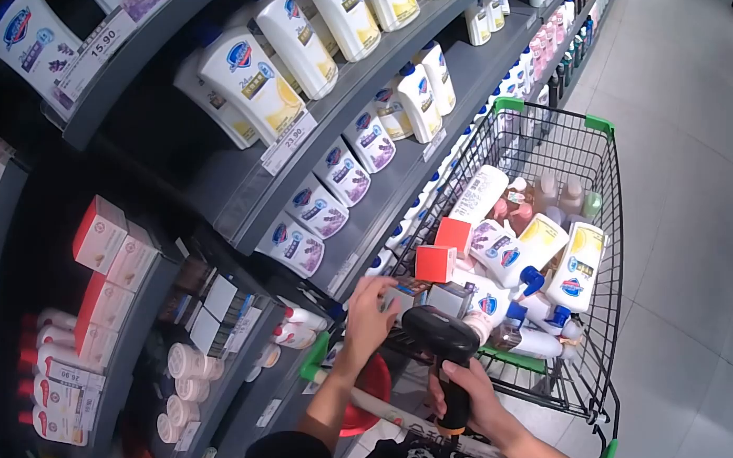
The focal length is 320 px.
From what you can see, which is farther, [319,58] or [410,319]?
[319,58]

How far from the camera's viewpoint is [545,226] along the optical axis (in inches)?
24.98

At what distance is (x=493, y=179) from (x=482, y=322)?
1.153 ft

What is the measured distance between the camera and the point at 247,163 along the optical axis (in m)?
0.52

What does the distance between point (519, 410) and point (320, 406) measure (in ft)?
3.54

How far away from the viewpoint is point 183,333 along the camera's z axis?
532 mm

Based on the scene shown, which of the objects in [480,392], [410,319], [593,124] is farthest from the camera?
[593,124]

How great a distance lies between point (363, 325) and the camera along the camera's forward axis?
0.45 metres

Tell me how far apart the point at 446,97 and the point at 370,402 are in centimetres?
72.1

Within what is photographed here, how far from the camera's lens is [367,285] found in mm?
495

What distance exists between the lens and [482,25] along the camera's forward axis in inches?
33.33

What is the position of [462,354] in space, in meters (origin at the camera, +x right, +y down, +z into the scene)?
(0.105, 0.139, 0.327)

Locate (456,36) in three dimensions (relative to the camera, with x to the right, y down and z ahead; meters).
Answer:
(0.277, -0.656, 0.916)

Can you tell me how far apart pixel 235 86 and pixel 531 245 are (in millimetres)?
627

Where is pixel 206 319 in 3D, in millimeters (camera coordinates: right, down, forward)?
(-294, 156, 518)

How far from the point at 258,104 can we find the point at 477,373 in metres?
0.47

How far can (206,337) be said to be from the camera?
0.50m

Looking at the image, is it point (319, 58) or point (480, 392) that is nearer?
point (480, 392)

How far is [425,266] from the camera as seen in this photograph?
25.30 inches

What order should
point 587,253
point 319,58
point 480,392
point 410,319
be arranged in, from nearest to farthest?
point 480,392 < point 410,319 < point 319,58 < point 587,253

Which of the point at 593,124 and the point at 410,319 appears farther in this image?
the point at 593,124

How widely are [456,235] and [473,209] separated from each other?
103 millimetres

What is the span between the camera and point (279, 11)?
380mm
